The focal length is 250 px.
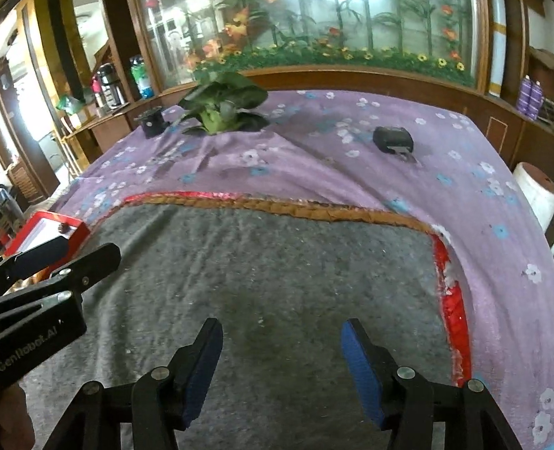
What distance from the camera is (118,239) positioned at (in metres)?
0.25

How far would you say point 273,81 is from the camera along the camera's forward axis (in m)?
1.12

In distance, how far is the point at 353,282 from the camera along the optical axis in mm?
171

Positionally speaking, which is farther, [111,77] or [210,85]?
[111,77]

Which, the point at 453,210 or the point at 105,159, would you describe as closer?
the point at 453,210

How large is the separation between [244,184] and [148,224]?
0.12 meters

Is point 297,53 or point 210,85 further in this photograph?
point 297,53

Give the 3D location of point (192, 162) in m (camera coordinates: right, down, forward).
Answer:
(-0.125, -0.096, 0.354)

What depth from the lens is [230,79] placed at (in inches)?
13.95

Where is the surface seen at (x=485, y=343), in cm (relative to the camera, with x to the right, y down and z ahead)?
(14.6, 7.5, 11.4)

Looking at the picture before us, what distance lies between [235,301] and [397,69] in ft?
4.26

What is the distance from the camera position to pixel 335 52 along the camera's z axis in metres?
1.00

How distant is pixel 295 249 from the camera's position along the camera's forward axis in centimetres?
20.0

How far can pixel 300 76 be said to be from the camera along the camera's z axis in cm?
106.9

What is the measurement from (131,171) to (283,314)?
391 millimetres

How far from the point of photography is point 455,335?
0.405 feet

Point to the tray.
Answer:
[72, 232]

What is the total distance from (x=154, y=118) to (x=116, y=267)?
1.621 feet
